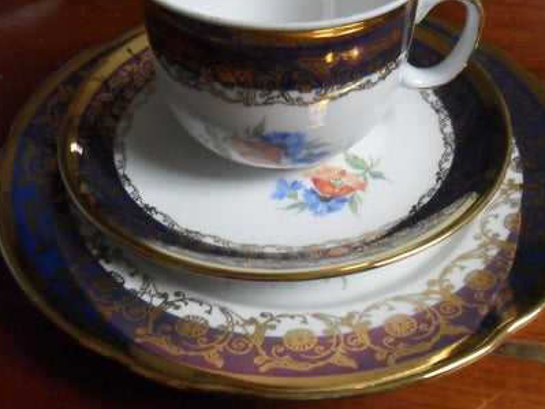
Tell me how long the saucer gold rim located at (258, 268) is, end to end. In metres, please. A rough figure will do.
0.12 m
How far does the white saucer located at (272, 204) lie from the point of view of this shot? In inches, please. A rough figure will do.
13 in
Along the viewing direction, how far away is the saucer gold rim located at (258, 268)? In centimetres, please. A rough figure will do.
28 cm
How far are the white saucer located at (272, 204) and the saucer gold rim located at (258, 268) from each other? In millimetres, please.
44 mm
